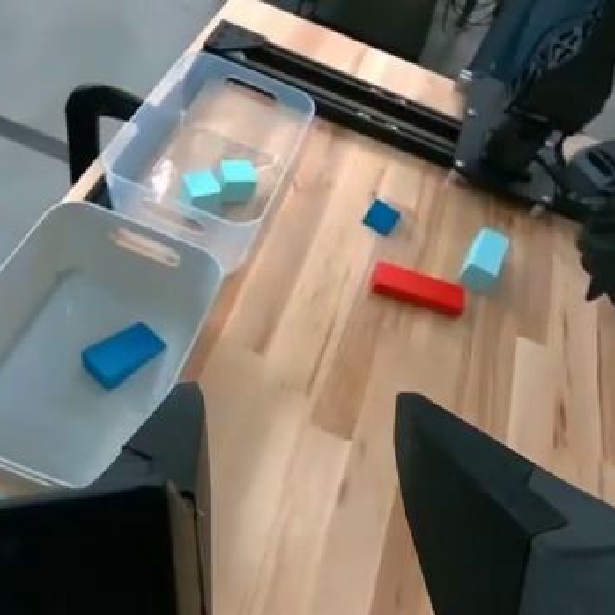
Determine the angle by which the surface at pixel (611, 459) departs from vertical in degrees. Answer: 90°
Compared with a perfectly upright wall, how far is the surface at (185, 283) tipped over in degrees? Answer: 12°
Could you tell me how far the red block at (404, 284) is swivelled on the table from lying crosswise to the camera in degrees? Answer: 11°
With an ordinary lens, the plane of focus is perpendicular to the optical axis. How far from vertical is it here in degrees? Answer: 54°
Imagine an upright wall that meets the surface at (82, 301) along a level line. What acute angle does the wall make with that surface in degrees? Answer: 88°
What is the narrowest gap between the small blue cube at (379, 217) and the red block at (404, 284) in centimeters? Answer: 5cm
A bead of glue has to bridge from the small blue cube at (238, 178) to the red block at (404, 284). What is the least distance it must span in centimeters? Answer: 14cm
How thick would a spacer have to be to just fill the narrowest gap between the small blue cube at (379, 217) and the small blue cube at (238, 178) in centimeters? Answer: 12cm
